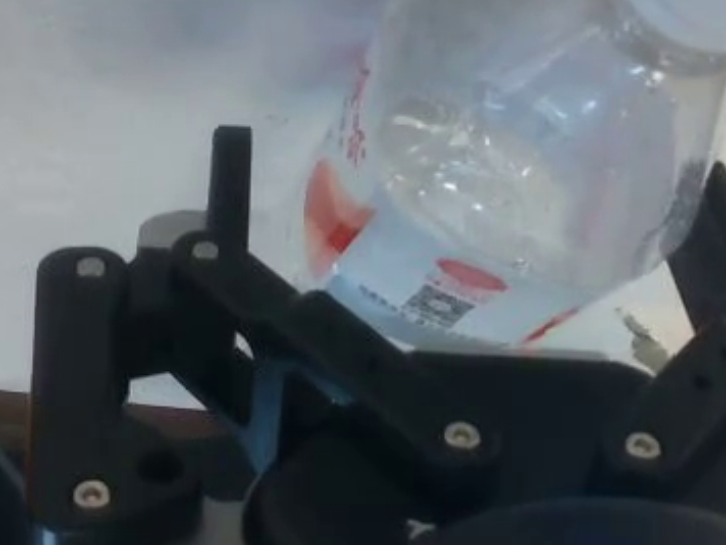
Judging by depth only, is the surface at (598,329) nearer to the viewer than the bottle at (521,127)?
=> no
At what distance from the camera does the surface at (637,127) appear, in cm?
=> about 20.4 cm
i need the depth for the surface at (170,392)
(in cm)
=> about 78.5 cm
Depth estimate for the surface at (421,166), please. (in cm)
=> about 22.1 cm
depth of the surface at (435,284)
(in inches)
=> about 9.3 in
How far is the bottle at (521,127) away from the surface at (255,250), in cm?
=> about 22.9 cm
